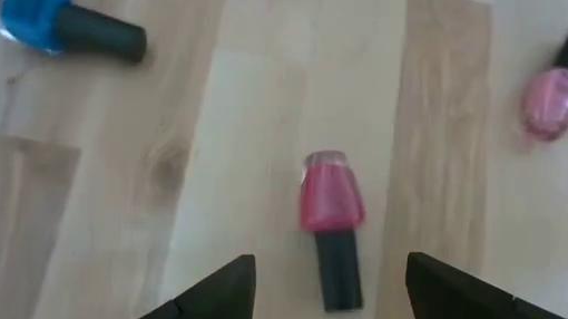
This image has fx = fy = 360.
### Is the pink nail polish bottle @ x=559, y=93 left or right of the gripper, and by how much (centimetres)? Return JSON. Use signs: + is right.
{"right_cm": 11.5}

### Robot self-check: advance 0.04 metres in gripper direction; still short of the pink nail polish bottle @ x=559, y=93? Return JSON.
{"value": true}

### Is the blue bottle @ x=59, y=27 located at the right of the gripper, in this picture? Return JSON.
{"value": false}

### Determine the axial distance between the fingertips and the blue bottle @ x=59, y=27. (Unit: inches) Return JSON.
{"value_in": 2.7}

